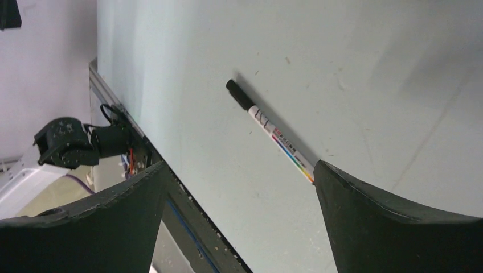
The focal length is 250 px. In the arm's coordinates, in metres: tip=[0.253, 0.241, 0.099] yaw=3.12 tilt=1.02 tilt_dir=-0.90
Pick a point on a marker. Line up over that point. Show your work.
Marker: pixel (237, 93)
Going straight down, the gripper lands at: (316, 146)
Gap right in the image: about -0.088 m
Gap up in the image: about 0.045 m
Image right, in the arm's axes = (cos(yaw), sin(yaw)) = (cos(3.12), sin(3.12)) = (-1.000, 0.022)
Image up, in the arm's axes = (-sin(yaw), cos(yaw)) = (-0.022, -1.000)
Move = gap right * image right + gap up * image up = -0.088 * (-1.000, 0.022) + 0.045 * (-0.022, -1.000) = (0.087, -0.047) m
Target = tip + move = (0.253, 0.241) + (0.087, -0.047) = (0.340, 0.194) m
Distance to move = sqrt(0.087^2 + (-0.047)^2) = 0.099 m
Already lined up (within 0.02 m)? 0.099 >= 0.02, so no
